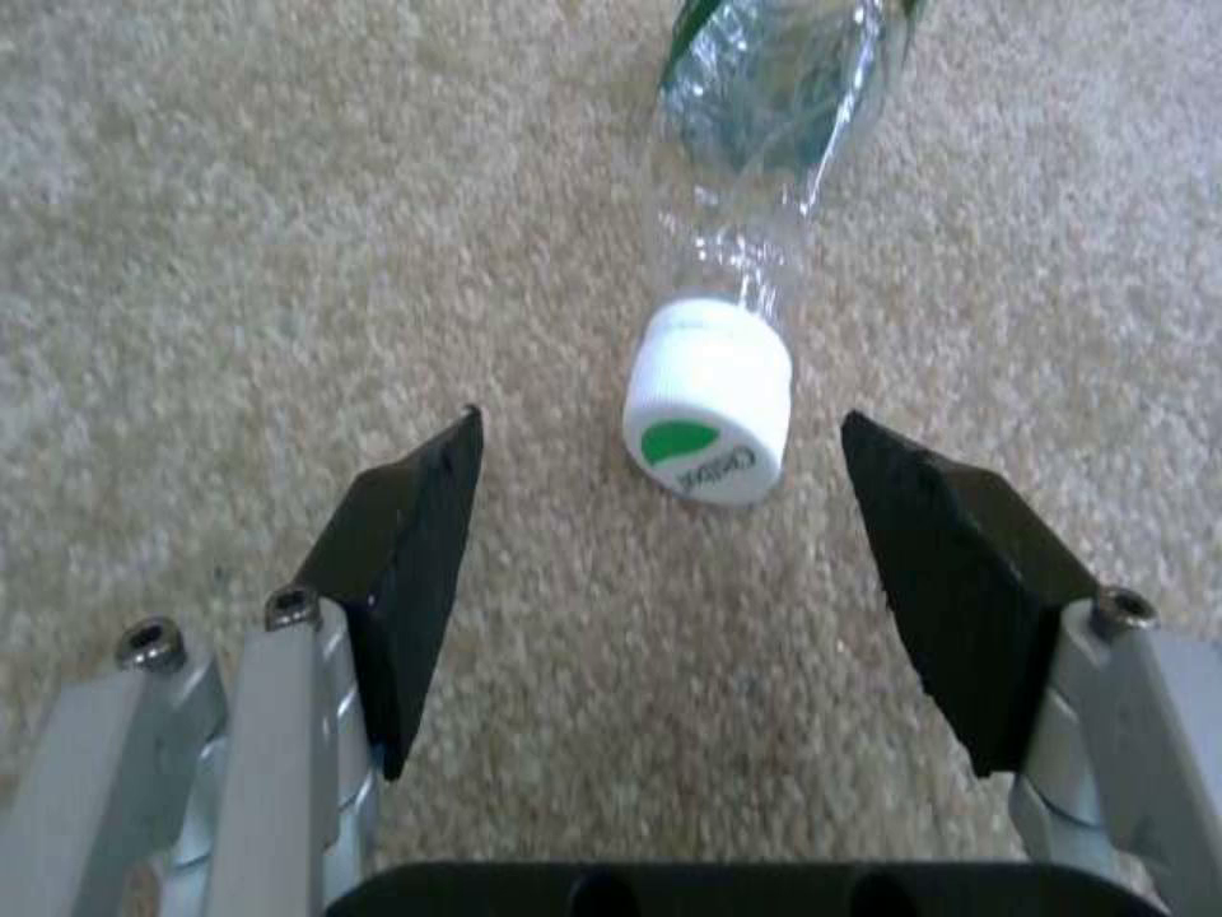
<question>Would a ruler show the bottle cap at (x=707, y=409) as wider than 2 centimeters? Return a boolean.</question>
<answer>true</answer>
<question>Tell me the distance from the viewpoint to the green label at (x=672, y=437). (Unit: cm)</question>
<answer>Maybe 12 centimeters.</answer>
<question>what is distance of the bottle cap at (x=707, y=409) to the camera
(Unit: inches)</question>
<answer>I'd say 4 inches.</answer>
